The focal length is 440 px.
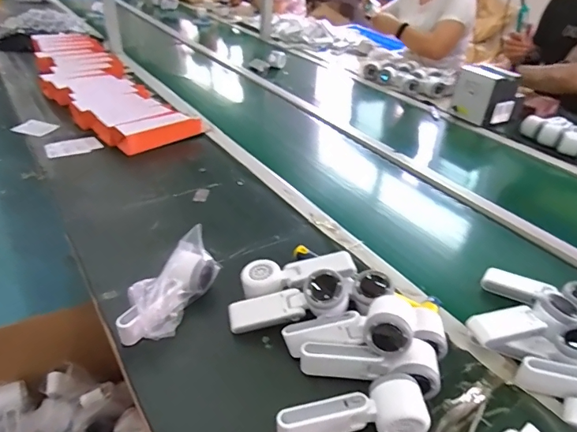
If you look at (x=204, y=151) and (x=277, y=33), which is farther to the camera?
(x=277, y=33)

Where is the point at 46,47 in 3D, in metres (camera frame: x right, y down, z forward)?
(-0.883, -0.616, 1.612)

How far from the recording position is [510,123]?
1360mm

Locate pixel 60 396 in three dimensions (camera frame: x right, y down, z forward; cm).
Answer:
(-42.5, 33.6, 82.2)

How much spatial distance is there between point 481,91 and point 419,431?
1040mm

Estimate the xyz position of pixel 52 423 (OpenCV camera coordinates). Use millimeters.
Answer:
(-432, 381, 807)

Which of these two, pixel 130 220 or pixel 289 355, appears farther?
pixel 130 220

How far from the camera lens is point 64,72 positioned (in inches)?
54.42

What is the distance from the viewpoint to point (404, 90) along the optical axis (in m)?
1.529

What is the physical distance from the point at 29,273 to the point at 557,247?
1.736m

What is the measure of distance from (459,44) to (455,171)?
0.553 meters

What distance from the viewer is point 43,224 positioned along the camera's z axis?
1.768m

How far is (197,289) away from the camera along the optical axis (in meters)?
0.655

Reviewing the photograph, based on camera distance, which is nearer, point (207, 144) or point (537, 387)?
point (537, 387)

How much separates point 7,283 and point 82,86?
94.0 cm

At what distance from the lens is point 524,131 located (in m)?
1.235

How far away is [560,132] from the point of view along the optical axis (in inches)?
45.97

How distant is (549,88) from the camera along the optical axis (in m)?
1.440

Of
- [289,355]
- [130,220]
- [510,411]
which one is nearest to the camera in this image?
[510,411]

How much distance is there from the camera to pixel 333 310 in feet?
1.954

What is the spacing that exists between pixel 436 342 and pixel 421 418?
4.44 inches

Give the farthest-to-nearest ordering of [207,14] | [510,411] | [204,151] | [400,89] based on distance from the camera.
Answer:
[207,14]
[400,89]
[204,151]
[510,411]

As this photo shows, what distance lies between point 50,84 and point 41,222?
692 mm
